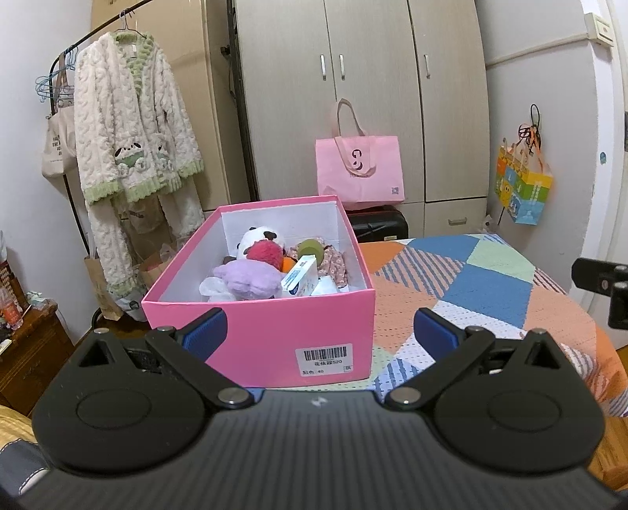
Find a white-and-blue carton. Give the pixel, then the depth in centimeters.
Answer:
[300, 279], 35.2 centimeters

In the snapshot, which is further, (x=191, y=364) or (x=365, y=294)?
(x=365, y=294)

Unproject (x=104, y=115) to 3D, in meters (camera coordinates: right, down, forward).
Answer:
(-0.678, -0.405, 0.687)

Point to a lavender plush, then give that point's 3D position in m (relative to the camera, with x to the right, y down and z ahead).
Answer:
(247, 281), at (-0.072, 0.041, 0.297)

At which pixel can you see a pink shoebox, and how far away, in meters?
(275,334), 0.235 meters

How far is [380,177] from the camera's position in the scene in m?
1.049

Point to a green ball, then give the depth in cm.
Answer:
[310,249], 43.4 cm

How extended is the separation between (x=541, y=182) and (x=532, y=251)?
30.3 centimetres

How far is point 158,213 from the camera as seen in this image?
1276mm

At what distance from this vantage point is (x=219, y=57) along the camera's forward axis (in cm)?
114.3

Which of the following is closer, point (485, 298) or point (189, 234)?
point (485, 298)

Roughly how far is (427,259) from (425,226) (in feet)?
2.853

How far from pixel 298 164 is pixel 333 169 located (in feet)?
0.556

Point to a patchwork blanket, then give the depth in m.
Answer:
(490, 298), 0.358 m

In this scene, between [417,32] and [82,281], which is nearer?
[417,32]

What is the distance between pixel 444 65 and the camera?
0.997 meters

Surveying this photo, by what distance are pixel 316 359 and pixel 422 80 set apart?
3.872ft

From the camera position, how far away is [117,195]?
31.58 inches

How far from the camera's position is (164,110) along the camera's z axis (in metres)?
0.972

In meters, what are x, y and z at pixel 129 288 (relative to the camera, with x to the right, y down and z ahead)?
(-0.675, 0.168, 0.890)

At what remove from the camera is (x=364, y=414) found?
54 millimetres

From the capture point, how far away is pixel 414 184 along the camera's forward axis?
47.47 inches

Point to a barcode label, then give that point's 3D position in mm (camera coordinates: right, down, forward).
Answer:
(325, 359), at (8, 106, 249)
